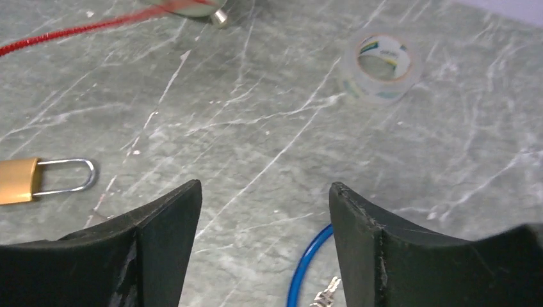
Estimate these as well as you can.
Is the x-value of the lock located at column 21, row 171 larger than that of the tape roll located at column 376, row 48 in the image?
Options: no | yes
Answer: no
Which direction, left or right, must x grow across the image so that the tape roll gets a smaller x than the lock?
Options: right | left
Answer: left
